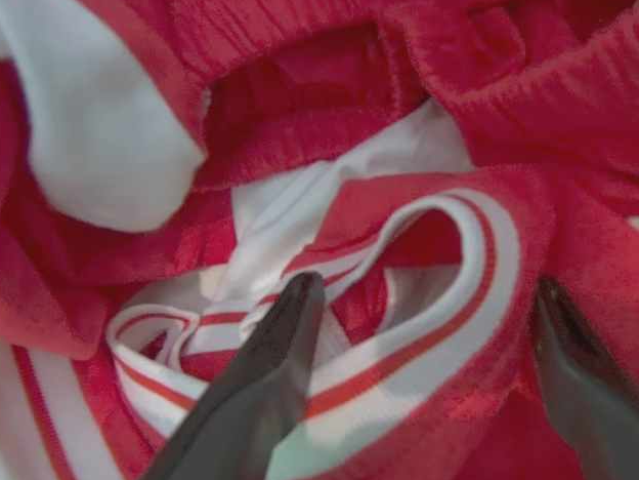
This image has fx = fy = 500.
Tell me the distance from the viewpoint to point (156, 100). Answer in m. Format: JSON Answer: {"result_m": 0.103}
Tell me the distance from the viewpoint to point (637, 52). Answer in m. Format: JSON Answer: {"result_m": 0.075}
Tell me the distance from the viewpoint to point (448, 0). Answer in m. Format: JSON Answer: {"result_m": 0.111}
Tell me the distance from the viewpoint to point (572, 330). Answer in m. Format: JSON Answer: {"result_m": 0.081}
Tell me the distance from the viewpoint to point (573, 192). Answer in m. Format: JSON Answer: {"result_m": 0.098}
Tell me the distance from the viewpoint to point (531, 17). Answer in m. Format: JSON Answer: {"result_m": 0.108}
